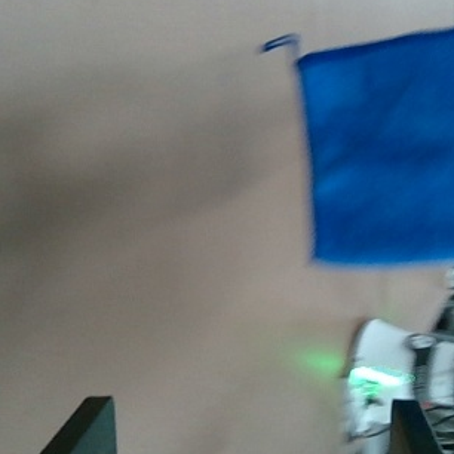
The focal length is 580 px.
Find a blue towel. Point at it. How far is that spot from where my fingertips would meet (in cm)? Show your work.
Where the fingertips would meet: pixel (252, 441), depth ≈ 16.4 cm
Blue towel: pixel (426, 177), depth ≈ 37.5 cm
Ahead = object depth - fingertip depth = 37.5 - 16.4 = 21.1 cm
Right of the fingertips ≈ 10.1 cm
Down from the fingertips ≈ -9.3 cm
Straight-line distance = √(ahead² + right² + down²) = √(21.1² + 10.1² + (-9.3)²) = 25.2 cm
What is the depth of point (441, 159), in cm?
37.4
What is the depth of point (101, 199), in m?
0.520
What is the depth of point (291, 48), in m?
0.783
